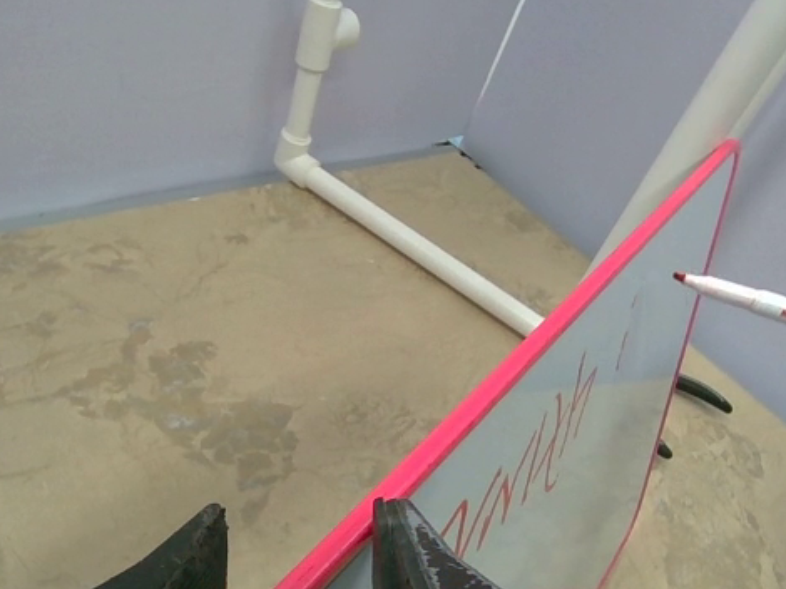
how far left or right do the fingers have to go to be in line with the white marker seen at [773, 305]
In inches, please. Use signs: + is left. -7.0
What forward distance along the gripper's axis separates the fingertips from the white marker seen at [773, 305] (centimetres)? 13.4
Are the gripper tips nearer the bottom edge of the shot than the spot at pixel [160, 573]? no
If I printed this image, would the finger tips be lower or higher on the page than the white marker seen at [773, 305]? lower
